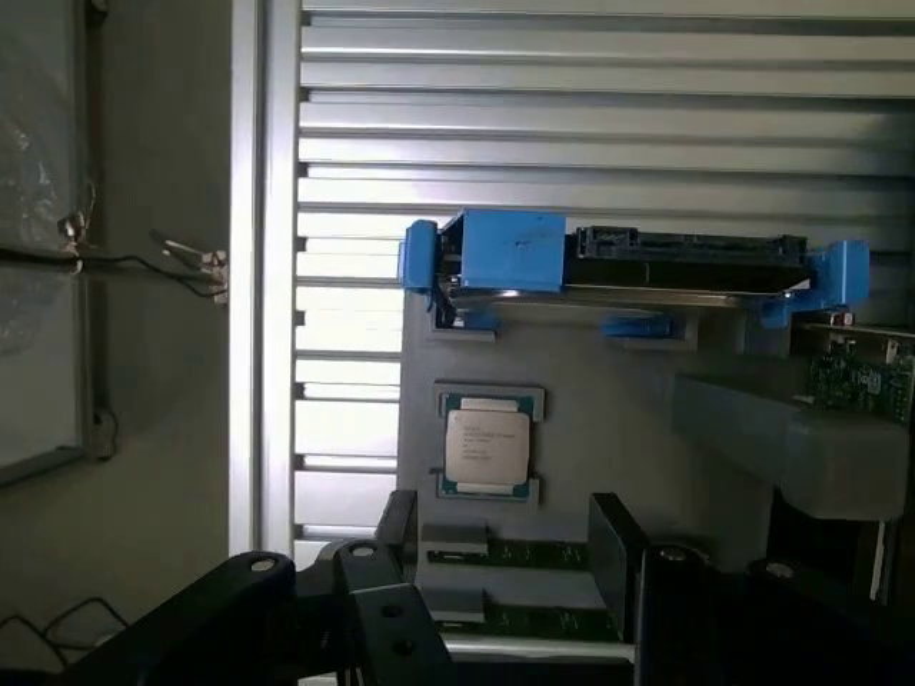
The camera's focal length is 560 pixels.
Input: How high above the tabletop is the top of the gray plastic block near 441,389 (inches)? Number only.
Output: 0.7
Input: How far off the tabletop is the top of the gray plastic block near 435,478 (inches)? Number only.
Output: 0.7
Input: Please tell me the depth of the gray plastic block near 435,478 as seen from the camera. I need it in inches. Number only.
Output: 11.6
